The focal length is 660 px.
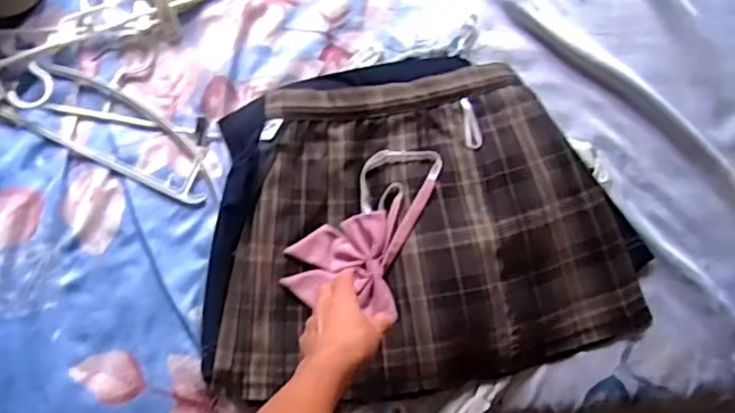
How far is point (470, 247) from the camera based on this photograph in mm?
805

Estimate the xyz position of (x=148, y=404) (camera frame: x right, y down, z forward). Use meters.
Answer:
(-0.269, 0.243, 0.775)

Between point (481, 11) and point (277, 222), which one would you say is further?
point (481, 11)

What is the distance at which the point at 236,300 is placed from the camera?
2.565 feet

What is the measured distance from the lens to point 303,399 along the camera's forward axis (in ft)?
1.662

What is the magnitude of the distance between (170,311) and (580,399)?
0.535 m

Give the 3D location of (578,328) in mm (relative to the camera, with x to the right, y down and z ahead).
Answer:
(265, 157, 854)

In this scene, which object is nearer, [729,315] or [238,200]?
[238,200]

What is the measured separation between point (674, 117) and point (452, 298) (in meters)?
0.393

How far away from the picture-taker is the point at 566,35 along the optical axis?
893 mm

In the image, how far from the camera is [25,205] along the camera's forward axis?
77.9cm

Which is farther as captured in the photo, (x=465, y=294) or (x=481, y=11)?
(x=481, y=11)

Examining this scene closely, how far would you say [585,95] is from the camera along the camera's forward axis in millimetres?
897

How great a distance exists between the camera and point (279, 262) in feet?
2.634

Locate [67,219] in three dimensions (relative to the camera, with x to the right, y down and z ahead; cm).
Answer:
(-37.5, 1.7, 79.2)

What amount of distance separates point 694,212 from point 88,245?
0.781 m

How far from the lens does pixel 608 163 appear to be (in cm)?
89.2

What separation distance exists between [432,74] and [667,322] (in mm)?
440

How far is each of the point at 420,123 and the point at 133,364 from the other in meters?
0.465

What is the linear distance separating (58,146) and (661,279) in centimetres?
79.5

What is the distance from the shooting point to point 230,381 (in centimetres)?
76.9
